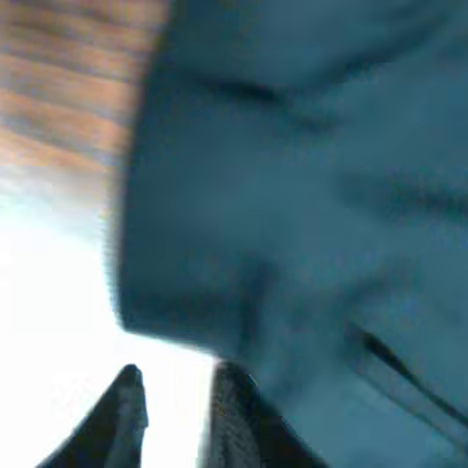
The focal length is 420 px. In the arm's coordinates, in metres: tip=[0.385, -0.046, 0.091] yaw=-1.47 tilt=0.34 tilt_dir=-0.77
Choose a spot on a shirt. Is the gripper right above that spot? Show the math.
Shirt: pixel (372, 194)
Where the gripper would land: (118, 256)
Gap right in the image ≈ 0.131 m
Gap up in the image ≈ 0.025 m
Image right, in the arm's axes = (cos(yaw), sin(yaw)) = (cos(-1.47), sin(-1.47)) = (0.101, -0.995)
Image up, in the arm's axes = (-sin(yaw), cos(yaw)) = (0.995, 0.101)
Move = gap right * image right + gap up * image up = 0.131 * (0.101, -0.995) + 0.025 * (0.995, 0.101) = (0.038, -0.128) m
New position = tip + move = (0.385, -0.046) + (0.038, -0.128) = (0.423, -0.174) m
Length of the move = sqrt(0.038^2 + (-0.128)^2) = 0.134 m
Lined up (within 0.02 m)? 0.134 >= 0.02, so no
